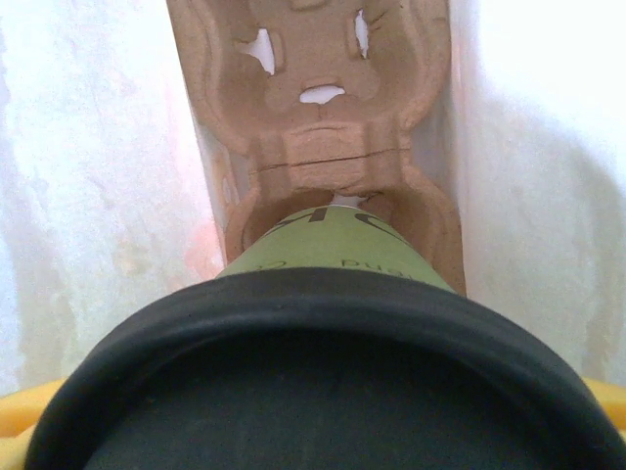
Were the two exactly the same model, which would appear bigger in this gripper's view, the takeout coffee or the brown cardboard cup carrier?
the takeout coffee

Would the takeout coffee need a longer hook than the brown cardboard cup carrier to pull it in to the camera?
no

